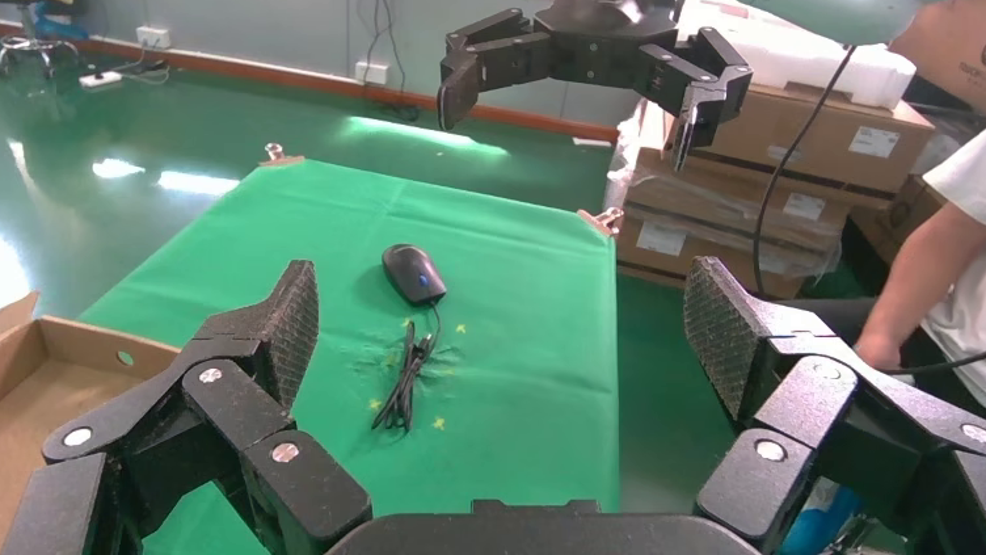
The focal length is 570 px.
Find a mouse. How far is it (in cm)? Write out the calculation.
Pixel: (413, 274)
Edges: (392, 285), (434, 263)
Size in pixels = √((434 - 392)² + (285 - 263)²) = 47 px
Real size ≈ 5.9 cm
Distance = focal length · real size / size in pixels = 570 · 5.9 / 47 = 71.6 cm
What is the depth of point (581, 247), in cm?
81.9
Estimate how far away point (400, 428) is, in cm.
54.2
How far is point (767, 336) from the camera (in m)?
0.117
